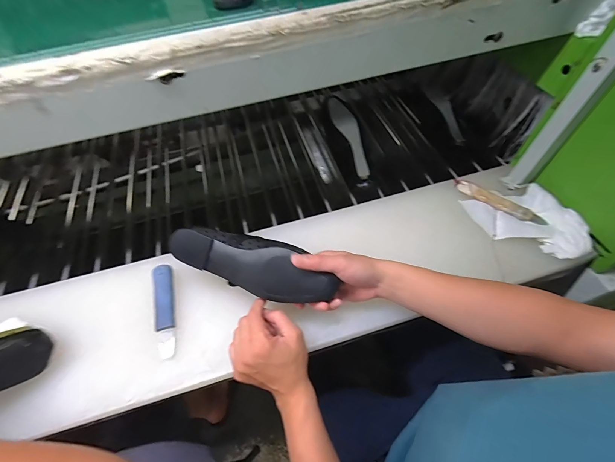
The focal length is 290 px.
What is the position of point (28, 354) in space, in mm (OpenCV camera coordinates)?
(-398, 176, 410)

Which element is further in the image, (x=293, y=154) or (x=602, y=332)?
(x=293, y=154)

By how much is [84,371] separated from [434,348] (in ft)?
2.089

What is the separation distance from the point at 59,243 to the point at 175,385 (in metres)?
1.041

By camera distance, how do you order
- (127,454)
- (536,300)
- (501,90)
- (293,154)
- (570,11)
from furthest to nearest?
1. (293,154)
2. (501,90)
3. (127,454)
4. (570,11)
5. (536,300)

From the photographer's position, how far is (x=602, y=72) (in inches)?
16.13

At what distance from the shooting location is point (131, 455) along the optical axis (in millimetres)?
466

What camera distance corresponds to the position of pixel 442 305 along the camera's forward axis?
0.409 meters

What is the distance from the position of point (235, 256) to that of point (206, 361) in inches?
6.49

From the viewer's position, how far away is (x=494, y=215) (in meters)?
0.549

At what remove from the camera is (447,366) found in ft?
1.983

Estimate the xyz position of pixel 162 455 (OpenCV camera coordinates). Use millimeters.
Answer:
(-250, 385, 494)

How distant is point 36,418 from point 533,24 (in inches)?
35.35

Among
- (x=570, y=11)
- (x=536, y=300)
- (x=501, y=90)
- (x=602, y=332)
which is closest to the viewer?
(x=602, y=332)

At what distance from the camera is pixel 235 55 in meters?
0.342

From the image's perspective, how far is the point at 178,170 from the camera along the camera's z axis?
117.1cm

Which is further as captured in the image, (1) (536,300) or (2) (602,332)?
(1) (536,300)

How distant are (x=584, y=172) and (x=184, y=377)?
0.721m

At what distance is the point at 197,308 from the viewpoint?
0.482m

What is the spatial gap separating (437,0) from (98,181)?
4.118ft

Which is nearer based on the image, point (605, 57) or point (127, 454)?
point (605, 57)

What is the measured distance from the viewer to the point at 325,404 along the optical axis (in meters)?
0.502

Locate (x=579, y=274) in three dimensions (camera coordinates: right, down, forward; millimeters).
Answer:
(498, 79, 527)
